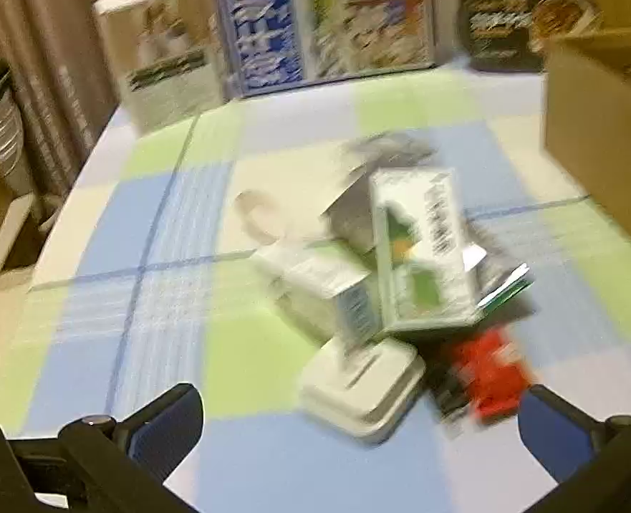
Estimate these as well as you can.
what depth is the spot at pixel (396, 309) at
The spot at pixel (396, 309) sits about 31.3 cm away.
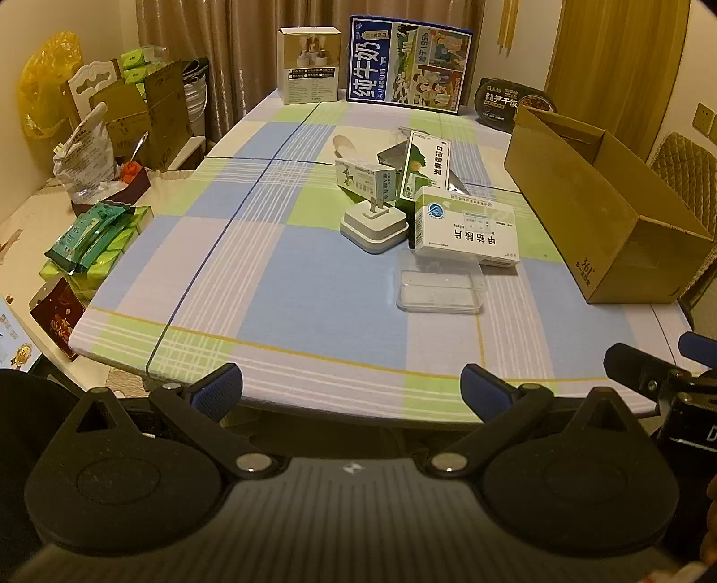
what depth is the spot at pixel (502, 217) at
The spot at pixel (502, 217) sits about 34.8 cm away.
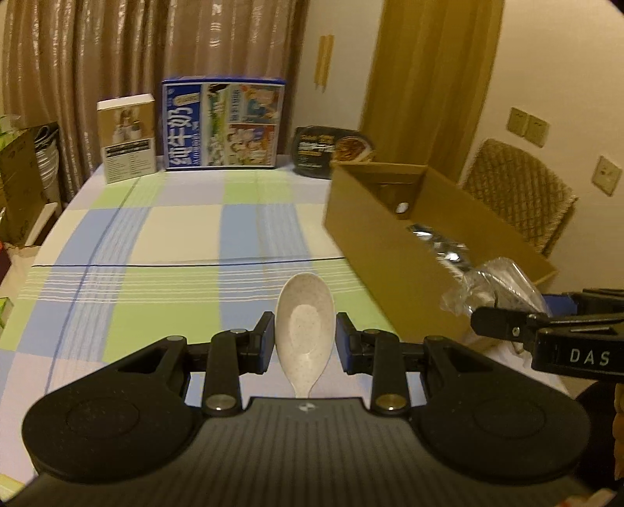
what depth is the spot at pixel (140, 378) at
The spot at pixel (140, 378) sits about 6.2 cm away.
